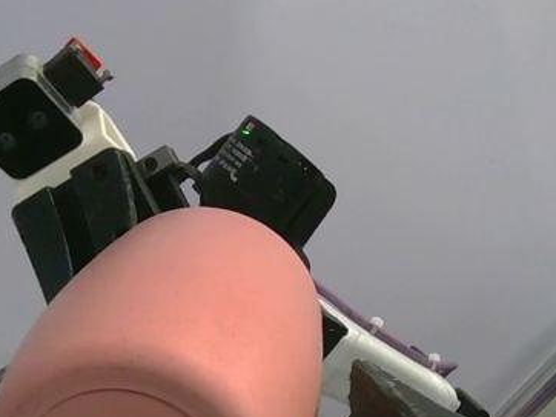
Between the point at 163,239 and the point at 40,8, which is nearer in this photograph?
the point at 163,239

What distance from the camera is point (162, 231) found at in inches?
5.83

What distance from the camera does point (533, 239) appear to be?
851 millimetres

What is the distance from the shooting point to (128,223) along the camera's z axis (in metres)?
0.23

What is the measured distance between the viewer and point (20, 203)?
0.805 ft

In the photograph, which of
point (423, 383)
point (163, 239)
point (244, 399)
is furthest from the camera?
point (423, 383)

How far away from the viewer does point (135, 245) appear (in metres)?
0.14

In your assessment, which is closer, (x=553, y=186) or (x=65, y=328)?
(x=65, y=328)

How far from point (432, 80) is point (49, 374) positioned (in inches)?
30.47

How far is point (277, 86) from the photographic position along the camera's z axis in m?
0.79

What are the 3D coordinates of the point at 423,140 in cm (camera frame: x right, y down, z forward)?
(18.8, -8.6, 81.5)

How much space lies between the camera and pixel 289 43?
782 mm

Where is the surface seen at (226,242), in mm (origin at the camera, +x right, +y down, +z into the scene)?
(-13, 8, 145)

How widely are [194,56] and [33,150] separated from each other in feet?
1.75

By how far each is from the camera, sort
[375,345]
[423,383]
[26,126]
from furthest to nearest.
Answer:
[423,383]
[375,345]
[26,126]

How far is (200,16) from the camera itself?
30.18 inches

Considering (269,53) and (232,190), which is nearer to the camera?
(232,190)

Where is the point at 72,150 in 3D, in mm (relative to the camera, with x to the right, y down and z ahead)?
(-94, -27, 270)

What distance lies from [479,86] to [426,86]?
0.07 m

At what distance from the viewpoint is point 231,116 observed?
0.79 meters

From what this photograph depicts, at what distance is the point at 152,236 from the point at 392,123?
69.5cm

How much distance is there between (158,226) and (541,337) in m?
0.85

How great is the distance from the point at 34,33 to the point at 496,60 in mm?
588
